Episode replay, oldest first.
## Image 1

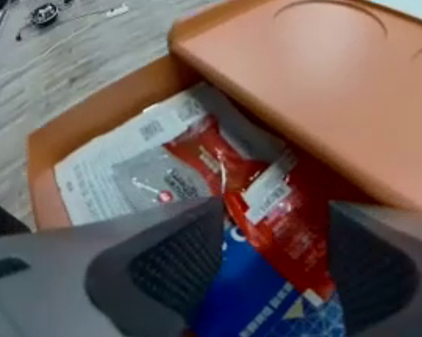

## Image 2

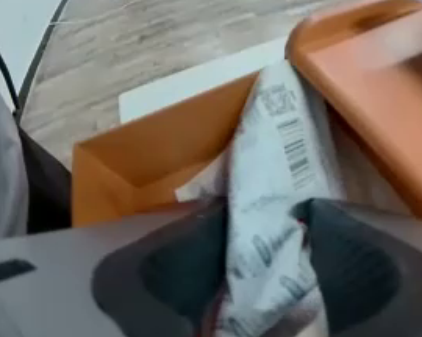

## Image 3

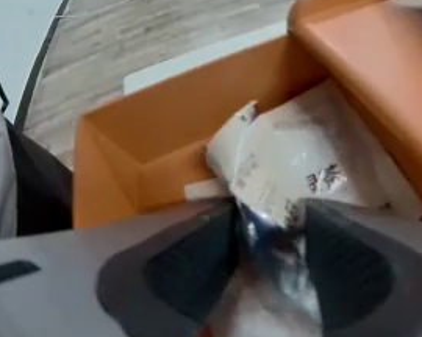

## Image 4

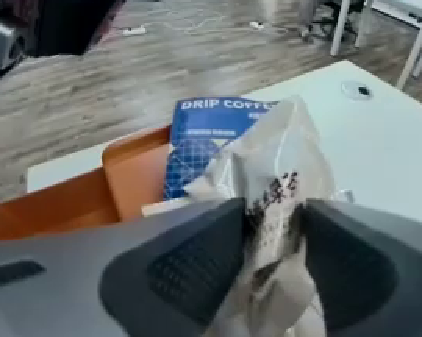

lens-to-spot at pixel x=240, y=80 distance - 1645 mm
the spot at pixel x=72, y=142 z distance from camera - 1337 mm
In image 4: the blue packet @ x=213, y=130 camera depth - 178 mm
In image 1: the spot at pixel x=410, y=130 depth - 79 mm
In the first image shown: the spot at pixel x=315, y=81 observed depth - 103 mm
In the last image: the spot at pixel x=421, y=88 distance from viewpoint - 1466 mm
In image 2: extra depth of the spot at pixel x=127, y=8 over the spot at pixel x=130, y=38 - 253 mm
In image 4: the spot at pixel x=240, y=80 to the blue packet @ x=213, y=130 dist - 1599 mm
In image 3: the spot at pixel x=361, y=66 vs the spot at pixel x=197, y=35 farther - the spot at pixel x=197, y=35
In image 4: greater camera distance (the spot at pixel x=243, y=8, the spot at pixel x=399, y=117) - the spot at pixel x=243, y=8
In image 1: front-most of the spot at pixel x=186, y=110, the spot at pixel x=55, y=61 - the spot at pixel x=186, y=110
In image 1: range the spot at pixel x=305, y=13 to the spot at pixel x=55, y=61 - 2220 mm
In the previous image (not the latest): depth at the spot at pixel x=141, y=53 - 1419 mm
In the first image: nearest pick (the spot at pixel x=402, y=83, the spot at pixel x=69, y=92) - the spot at pixel x=402, y=83
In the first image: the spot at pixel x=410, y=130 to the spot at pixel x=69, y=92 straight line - 1802 mm
